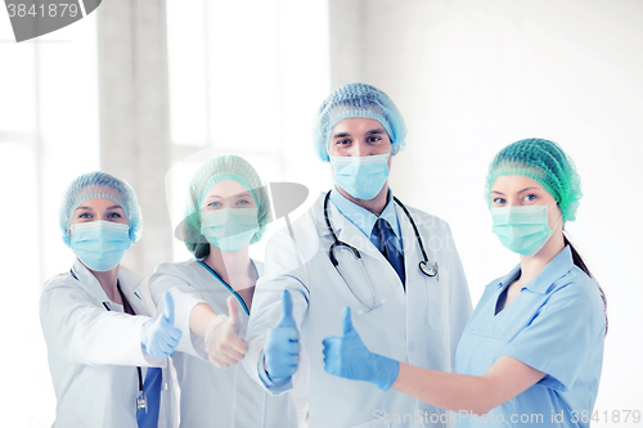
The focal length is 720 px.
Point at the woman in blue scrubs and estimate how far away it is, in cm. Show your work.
Pixel: (512, 314)
Edge pixels: (461, 424), (574, 167)
Size in the image = √((574 − 461)² + (424 − 167)²) = 281 px
Real size ≈ 57.0 cm
Distance = focal length × real size / size in the image = 720 × 57.0 / 281 = 146.0 cm
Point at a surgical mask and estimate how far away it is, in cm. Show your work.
Pixel: (522, 228)
Edge pixels: (494, 222), (552, 231)
Size in the image = √((552 − 494)² + (231 − 222)²) = 59 px
Real size ≈ 12.4 cm
Distance = focal length × real size / size in the image = 720 × 12.4 / 59 = 151.3 cm
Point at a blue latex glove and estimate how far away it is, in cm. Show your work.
Pixel: (283, 345)
Edge pixels: (278, 379), (288, 292)
Size in the image = √((288 − 278)² + (379 − 292)²) = 88 px
Real size ≈ 16.3 cm
Distance = focal length × real size / size in the image = 720 × 16.3 / 88 = 133.4 cm
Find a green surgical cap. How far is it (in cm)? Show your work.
Pixel: (207, 183)
Edge pixels: (184, 240), (250, 165)
Size in the image = √((250 − 184)² + (240 − 165)²) = 100 px
Real size ≈ 24.1 cm
Distance = focal length × real size / size in the image = 720 × 24.1 / 100 = 173.5 cm
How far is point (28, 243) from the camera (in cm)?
178.2
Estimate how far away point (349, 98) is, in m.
1.647
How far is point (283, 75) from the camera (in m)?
2.121
